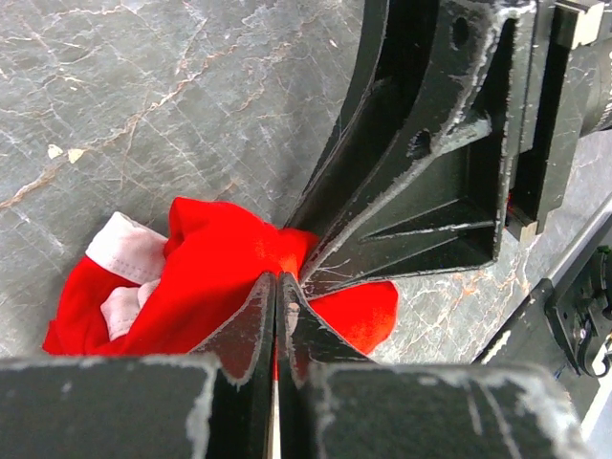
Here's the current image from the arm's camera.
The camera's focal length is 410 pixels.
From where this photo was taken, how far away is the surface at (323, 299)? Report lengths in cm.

16.6 centimeters

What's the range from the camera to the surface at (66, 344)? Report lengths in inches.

5.5 inches

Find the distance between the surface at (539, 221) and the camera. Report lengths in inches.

6.1 inches

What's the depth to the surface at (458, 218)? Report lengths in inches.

6.1 inches

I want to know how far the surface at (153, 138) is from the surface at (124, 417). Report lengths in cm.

16.4 centimeters

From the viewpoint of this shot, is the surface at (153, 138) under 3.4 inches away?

no

